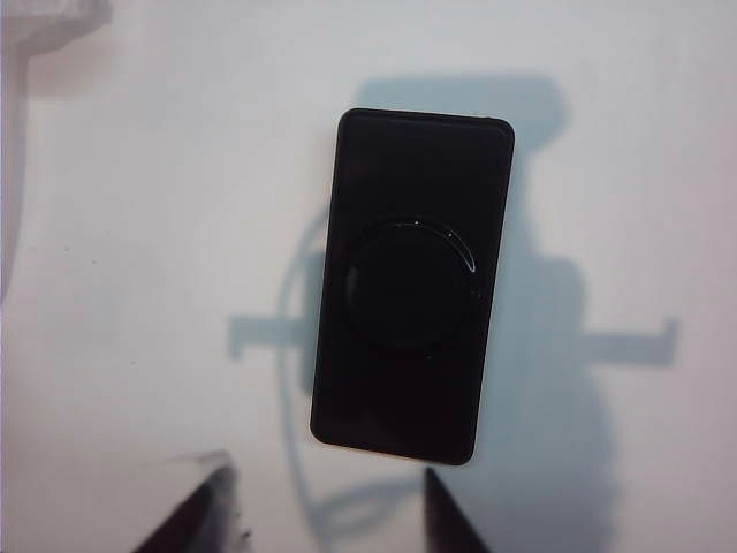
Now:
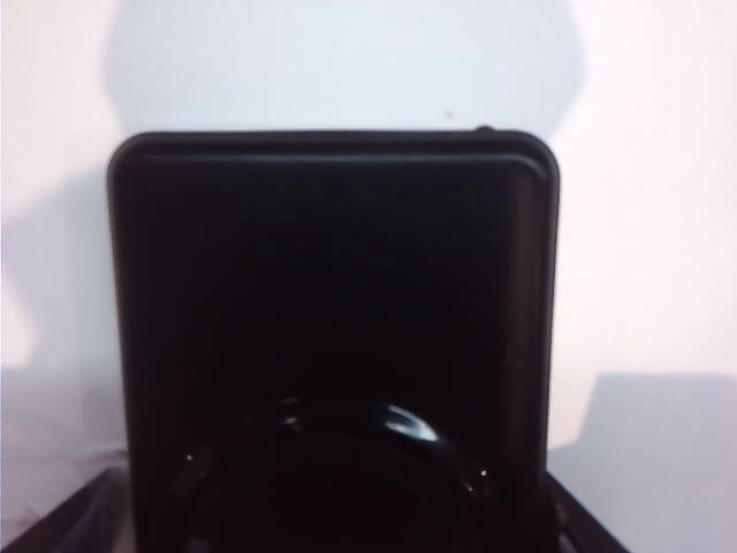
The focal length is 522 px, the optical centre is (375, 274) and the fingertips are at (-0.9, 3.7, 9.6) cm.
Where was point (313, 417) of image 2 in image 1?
[405, 222]
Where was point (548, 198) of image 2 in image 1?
[508, 145]
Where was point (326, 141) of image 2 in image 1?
[422, 114]
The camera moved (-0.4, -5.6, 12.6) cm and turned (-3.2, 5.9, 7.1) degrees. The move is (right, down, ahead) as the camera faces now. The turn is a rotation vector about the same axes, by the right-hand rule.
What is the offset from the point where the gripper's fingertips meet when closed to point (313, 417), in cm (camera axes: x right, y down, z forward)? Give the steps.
Match in image 1: (405, 222)
Lens distortion: small
With the camera's turn undone = (405, 222) rotated by (3.2, -5.9, -7.1) degrees = (343, 192)
Parallax in y = 192 − 417 = -225 px
Pixels from centre = 192 − 274 = -82 px
Depth = (focal length × move down − pixels from centre × move ahead) ÷ parallax = (522 × (-5.6) − (-82) × 12.6) ÷ (-225) = (-2923.2 − (-1033.2)) ÷ (-225) = -1890 ÷ (-225) = 8.4 cm
Right of the camera = (x − centre x) × depth ÷ focal length = (313 − 375) × 8.4 ÷ 522 = -1.0 cm
Down from the camera = (y − centre y) × depth ÷ focal length = (417 − 274) × 8.4 ÷ 522 = 2.3 cm
From the fingertips = (right, down, depth) − fingertips = (-1.0, 2.3, 8.4) − (-0.9, 3.7, 9.6) = (-0.1, -1.4, -1.2) cm
Would the fingertips close on that exact spot? no
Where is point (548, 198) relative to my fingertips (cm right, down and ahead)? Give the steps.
Match in image 1: (508, 145)
Lens distortion: small
With the camera's turn undone = (508, 145) rotated by (3.2, -5.9, -7.1) degrees = (435, 104)
Parallax in x = 435 − 548 = -113 px
Pixels from centre = 435 − 375 = 60 px
Depth = (focal length × move right − pixels from centre × move ahead) ÷ parallax = (522 × (-0.4) − 60 × 12.6) ÷ (-113) = (-208.8 − 756) ÷ (-113) = -964.8 ÷ (-113) = 8.5 cm
Right of the camera = (x − centre x) × depth ÷ focal length = (548 − 375) × 8.5 ÷ 522 = 2.8 cm
Down from the camera = (y − centre y) × depth ÷ focal length = (198 − 274) × 8.5 ÷ 522 = -1.2 cm
From the fingertips = (right, down, depth) − fingertips = (2.8, -1.2, 8.5) − (-0.9, 3.7, 9.6) = (3.7, -4.9, -1.1) cm
Would the fingertips close on that exact spot? no
